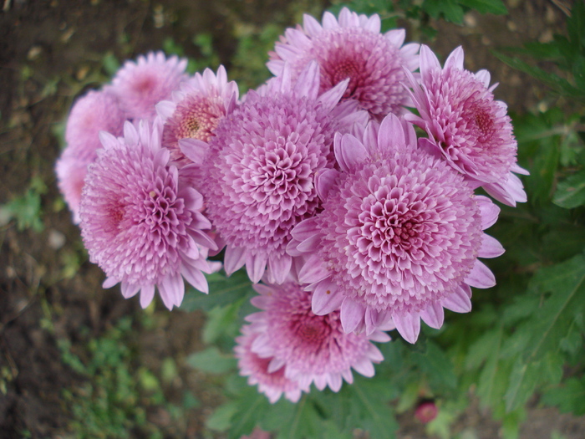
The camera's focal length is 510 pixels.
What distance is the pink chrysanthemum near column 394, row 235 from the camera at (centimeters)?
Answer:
roughly 14.0 cm
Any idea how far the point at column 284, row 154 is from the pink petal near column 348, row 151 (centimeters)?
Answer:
roughly 1.8 cm
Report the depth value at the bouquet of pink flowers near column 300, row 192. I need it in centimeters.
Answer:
roughly 14.7 cm
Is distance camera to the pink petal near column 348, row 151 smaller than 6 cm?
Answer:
no
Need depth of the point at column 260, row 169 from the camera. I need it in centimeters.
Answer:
roughly 14.4 cm
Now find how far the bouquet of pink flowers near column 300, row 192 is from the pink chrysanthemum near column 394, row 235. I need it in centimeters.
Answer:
roughly 2.9 cm
